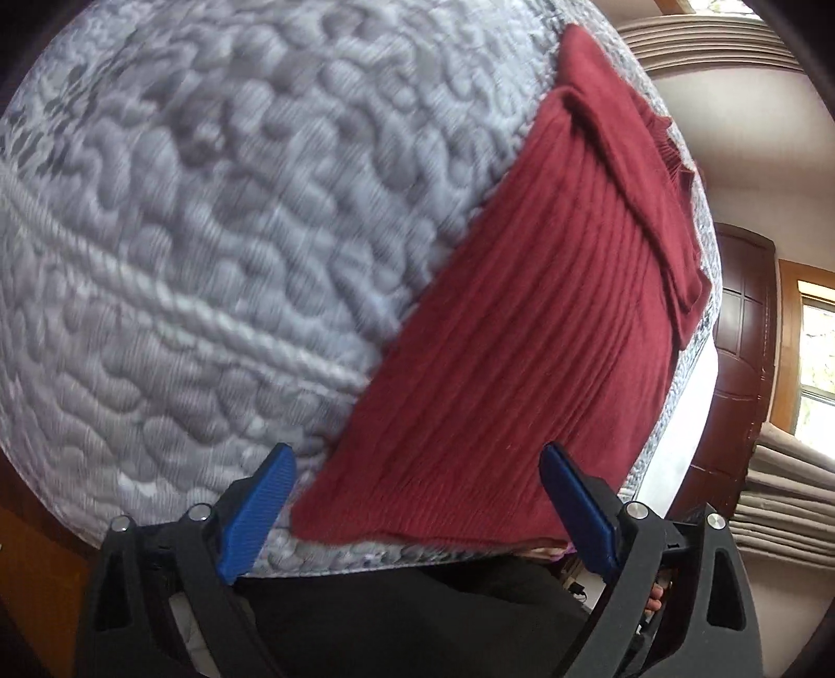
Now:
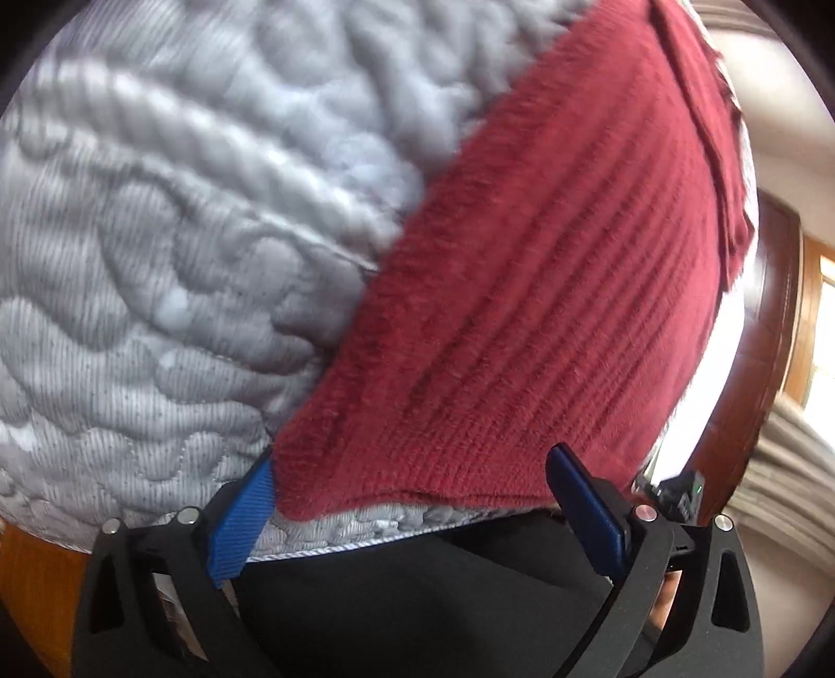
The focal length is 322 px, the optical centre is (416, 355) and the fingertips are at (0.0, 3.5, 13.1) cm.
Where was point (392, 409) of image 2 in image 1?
[373, 471]
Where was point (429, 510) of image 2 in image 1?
[404, 548]
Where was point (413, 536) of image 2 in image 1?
[393, 568]
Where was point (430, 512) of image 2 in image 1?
[405, 550]
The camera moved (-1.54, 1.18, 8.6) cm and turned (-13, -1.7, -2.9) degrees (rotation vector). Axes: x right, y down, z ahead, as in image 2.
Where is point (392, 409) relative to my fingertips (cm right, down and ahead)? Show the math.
In image 1: (373, 471)
Lens distortion: too large to triangulate
Depth: about 11.9 cm
Right of the camera = (x - centre x) * depth / focal length = (392 - 416) * 11.9 / 322 = -0.9 cm
Down from the camera = (y - centre y) * depth / focal length = (409 - 355) * 11.9 / 322 = 2.0 cm
From the fingertips = (right, down, depth) - fingertips = (-0.9, 2.0, 11.9) - (0.0, 3.5, 13.1) = (-0.9, -1.5, -1.2) cm
If I closed now, would that point be between the fingertips? maybe
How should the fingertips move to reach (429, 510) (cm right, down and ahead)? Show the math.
In image 1: (404, 548)
Lens distortion: too large to triangulate
Depth: about 18.8 cm
Right of the camera: about 0.8 cm
Down from the camera: about 9.9 cm
From the fingertips = (right, down, depth) - fingertips = (0.8, 9.9, 18.8) - (0.0, 3.5, 13.1) = (0.8, 6.4, 5.7) cm
If I closed now, would that point be between the fingertips? no
